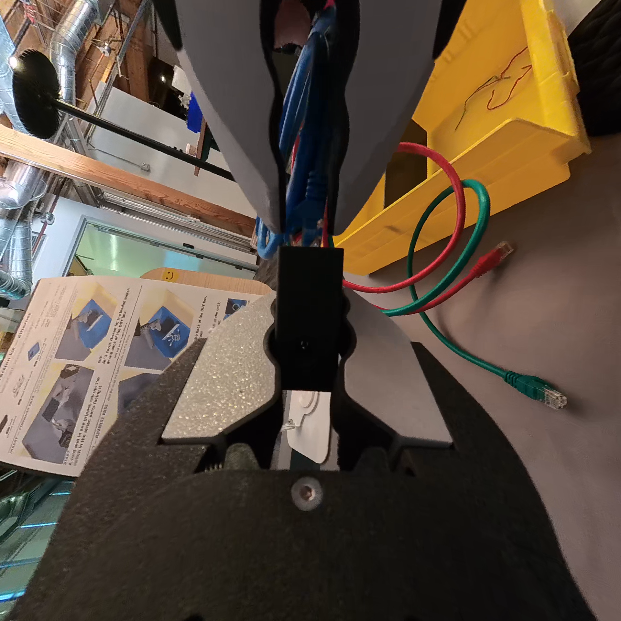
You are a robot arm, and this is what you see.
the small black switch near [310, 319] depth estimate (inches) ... 3.7
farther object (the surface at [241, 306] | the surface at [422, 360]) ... surface at [241, 306]
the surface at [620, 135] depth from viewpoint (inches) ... 7.8
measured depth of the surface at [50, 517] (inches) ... 192.1
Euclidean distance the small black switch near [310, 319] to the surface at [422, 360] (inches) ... 1.6
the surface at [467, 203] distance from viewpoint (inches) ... 10.1
